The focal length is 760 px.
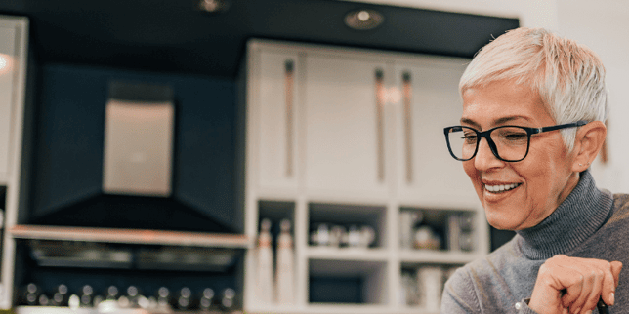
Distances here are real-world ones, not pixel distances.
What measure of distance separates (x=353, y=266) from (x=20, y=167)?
1365 millimetres

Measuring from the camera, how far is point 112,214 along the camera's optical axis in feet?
9.68

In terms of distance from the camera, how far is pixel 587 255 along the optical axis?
50.2 inches

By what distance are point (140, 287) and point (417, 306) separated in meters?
1.17

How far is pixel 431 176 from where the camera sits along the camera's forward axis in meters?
3.15

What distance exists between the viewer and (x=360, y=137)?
314 cm

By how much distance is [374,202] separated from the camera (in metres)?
3.07

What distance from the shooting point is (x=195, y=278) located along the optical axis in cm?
331

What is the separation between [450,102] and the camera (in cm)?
328

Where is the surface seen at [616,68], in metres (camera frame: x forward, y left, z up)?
(3.29, -1.35, 0.40)

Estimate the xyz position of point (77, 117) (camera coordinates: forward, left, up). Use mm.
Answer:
(3387, 1027, 171)

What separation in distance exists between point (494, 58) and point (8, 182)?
2125mm

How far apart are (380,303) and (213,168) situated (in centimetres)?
99

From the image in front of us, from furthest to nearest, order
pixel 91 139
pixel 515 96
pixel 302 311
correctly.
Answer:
pixel 91 139, pixel 302 311, pixel 515 96

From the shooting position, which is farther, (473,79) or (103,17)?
(103,17)

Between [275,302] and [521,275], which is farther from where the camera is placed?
[275,302]

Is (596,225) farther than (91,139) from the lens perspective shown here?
No

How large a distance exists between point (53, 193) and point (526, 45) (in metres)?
2.52

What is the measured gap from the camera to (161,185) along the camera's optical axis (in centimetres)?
323

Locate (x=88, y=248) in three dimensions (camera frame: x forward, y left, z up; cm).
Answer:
(286, 83, -34)

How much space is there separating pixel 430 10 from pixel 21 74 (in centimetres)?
157

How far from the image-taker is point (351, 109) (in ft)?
10.4

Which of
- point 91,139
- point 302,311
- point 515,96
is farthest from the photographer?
point 91,139
